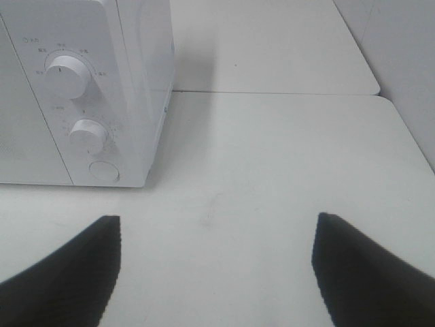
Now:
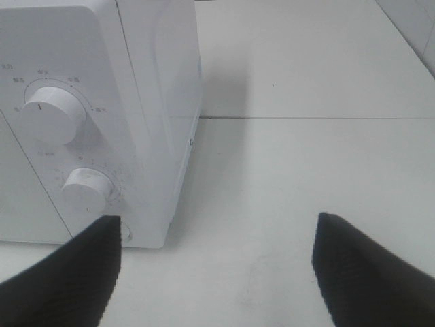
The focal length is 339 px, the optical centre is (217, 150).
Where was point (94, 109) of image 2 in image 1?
[97, 73]
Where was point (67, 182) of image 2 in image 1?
[73, 129]
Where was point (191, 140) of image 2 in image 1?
[165, 108]
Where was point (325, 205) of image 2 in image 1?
[270, 158]
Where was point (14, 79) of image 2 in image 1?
[39, 49]
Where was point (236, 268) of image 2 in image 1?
[201, 201]
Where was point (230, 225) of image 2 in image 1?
[196, 172]
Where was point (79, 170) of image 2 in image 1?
[82, 121]
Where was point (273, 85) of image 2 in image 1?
[236, 65]
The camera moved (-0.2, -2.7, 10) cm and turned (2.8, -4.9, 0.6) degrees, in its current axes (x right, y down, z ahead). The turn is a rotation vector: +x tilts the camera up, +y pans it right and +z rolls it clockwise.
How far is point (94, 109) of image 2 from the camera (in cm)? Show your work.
Same point in image 1: (97, 73)
Lens distortion: small
With the camera's turn undone = (97, 73) rotated by (-2.8, 4.9, -0.6) degrees = (129, 93)
Disparity in x = 129 − 94 = 35 px
Pixels from centre = 129 − 217 = -88 px
Depth = (focal length × move right − pixels from centre × move ahead) / disparity = (339 × (-0.2) − (-88) × 10) / 35 = (-67.8 − (-880)) / 35 = 812.2 / 35 = 23.2 cm
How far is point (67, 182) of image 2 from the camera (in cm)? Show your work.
Same point in image 1: (73, 129)
Lens distortion: small
With the camera's turn undone = (73, 129) rotated by (-2.8, 4.9, -0.6) degrees = (106, 147)
Disparity in x = 106 − 67 = 39 px
Pixels from centre = 106 − 217 = -111 px
Depth = (focal length × move right − pixels from centre × move ahead) / disparity = (339 × (-0.2) − (-111) × 10) / 39 = (-67.8 − (-1110)) / 39 = 1042.2 / 39 = 26.7 cm
